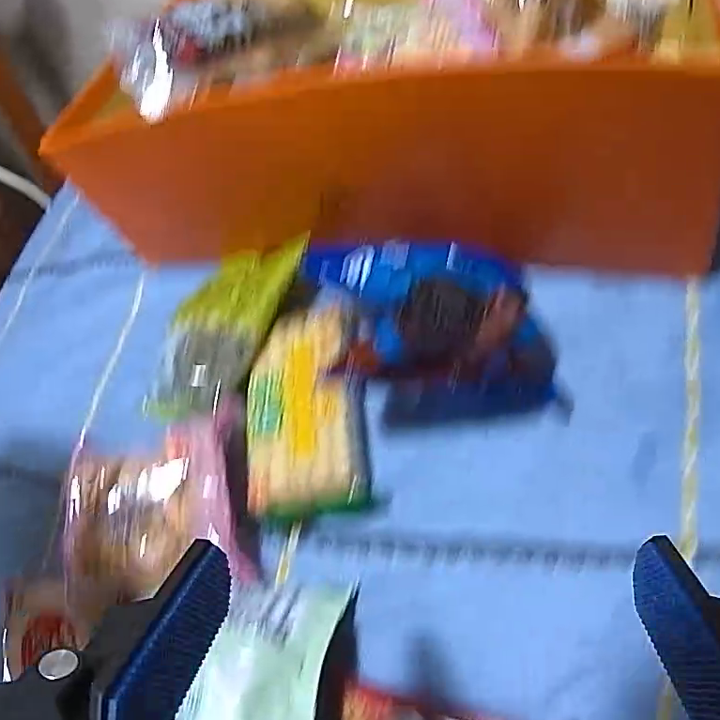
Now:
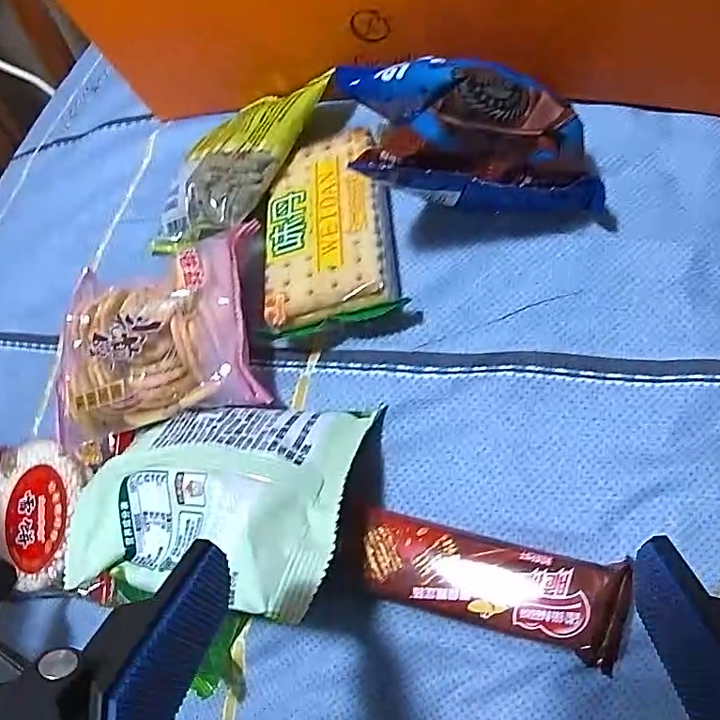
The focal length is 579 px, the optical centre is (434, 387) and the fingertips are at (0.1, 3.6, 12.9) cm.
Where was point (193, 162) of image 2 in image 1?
[178, 330]
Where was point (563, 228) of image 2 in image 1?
[524, 410]
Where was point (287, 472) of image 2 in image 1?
[273, 648]
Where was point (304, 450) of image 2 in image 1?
[287, 628]
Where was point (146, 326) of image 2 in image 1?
[142, 499]
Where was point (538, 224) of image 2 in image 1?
[499, 408]
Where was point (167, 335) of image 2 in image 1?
[161, 510]
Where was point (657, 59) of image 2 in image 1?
[618, 225]
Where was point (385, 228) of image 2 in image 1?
[355, 417]
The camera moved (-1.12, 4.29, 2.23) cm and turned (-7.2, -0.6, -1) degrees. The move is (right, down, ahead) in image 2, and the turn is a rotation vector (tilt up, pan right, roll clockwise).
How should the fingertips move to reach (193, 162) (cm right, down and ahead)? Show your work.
In image 1: (178, 330)
Lens distortion: too large to triangulate
Estimated depth ≈ 24.4 cm
Right of the camera ≈ -11.4 cm
Down from the camera ≈ -10.7 cm
Offset = (right, down, depth) − fingertips = (-11.4, -10.7, 24.4) − (0.1, 3.6, 12.9) = (-11.5, -14.3, 11.5) cm
Between the fingers? no
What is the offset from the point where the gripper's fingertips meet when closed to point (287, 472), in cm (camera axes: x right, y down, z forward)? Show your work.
In image 1: (273, 648)
Lens distortion: too large to triangulate
Estimated depth ≈ 16.5 cm
Right of the camera = (x − centre x) × depth ÷ focal length = (287 − 434) × 16.5 ÷ 579 = -4.2 cm
Down from the camera = (y − centre y) × depth ÷ focal length = (472 − 387) × 16.5 ÷ 579 = 2.4 cm
Offset = (right, down, depth) − fingertips = (-4.2, 2.4, 16.5) − (0.1, 3.6, 12.9) = (-4.3, -1.2, 3.6) cm
Between the fingers? no
